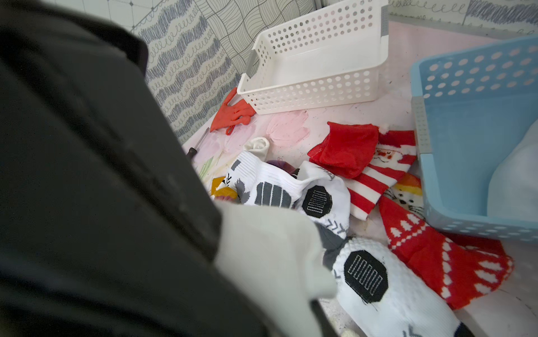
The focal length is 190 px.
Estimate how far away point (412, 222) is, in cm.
23.4
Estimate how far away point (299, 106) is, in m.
0.419
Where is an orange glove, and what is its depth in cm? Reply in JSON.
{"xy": [234, 115], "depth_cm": 50.7}
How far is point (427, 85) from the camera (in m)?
0.281
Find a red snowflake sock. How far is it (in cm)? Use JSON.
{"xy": [462, 273], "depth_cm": 19.8}
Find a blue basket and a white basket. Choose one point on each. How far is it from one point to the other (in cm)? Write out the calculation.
Blue basket: pixel (473, 88), depth ~ 26.8 cm
White basket: pixel (322, 54), depth ~ 47.7 cm
Gap across the image ~ 22.1 cm
Depth gap = 47.7 - 26.8 = 20.9 cm
Straight-line distance = sqrt(gap across the image**2 + depth gap**2) = sqrt(22.1**2 + 20.9**2) = 30.4 cm
